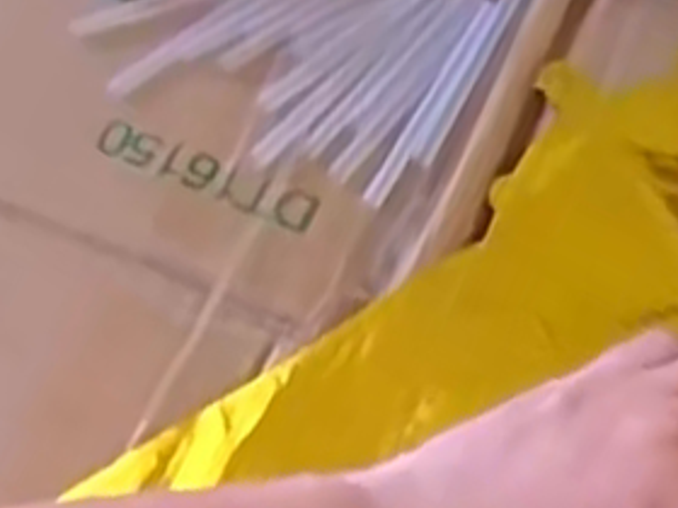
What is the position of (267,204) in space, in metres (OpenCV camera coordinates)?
(-0.019, -0.013, 0.426)

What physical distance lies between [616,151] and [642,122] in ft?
0.05

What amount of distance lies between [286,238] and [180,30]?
0.08 meters

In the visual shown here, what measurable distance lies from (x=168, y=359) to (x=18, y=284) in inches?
1.81

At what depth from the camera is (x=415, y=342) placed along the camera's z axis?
40.4 centimetres

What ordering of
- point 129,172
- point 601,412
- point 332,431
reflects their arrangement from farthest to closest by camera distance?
point 129,172
point 332,431
point 601,412

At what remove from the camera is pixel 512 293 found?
41.5 centimetres

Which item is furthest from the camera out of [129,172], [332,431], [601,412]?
[129,172]

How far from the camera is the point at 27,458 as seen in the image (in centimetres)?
37.6

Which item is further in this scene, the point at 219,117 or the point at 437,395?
the point at 219,117

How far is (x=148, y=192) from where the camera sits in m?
0.43

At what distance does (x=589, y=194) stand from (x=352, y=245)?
68mm

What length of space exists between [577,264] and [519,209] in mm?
22

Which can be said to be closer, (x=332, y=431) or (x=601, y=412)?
(x=601, y=412)

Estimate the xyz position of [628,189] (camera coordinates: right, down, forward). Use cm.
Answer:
(8.0, -1.8, 43.6)

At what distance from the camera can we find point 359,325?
0.40 m

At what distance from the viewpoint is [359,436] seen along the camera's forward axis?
39.0 cm

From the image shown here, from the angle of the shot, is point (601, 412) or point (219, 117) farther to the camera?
point (219, 117)

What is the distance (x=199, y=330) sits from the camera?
1.309 ft

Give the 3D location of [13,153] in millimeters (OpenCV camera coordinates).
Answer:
(-89, -28, 431)

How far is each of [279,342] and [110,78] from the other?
10.1 centimetres

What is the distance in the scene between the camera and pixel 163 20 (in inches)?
18.09

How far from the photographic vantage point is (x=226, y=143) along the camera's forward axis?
437 millimetres
